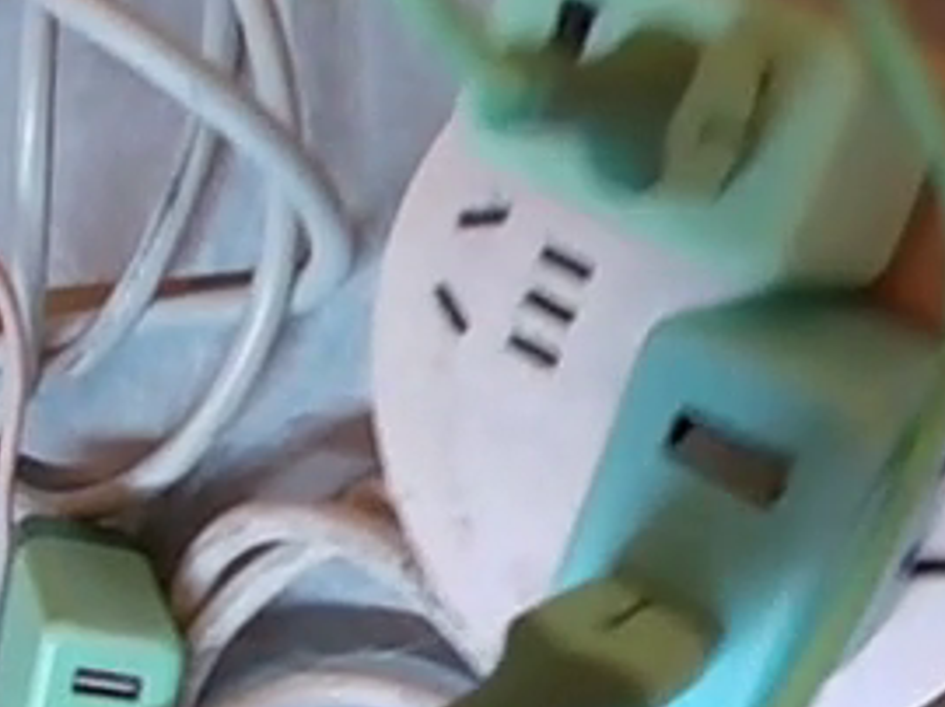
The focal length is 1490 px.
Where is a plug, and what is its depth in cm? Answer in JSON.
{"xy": [761, 421], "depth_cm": 13.4}
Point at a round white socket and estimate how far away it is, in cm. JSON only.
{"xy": [516, 302], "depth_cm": 19.7}
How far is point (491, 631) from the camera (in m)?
0.199
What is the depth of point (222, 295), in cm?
25.0
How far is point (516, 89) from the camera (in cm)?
14.1
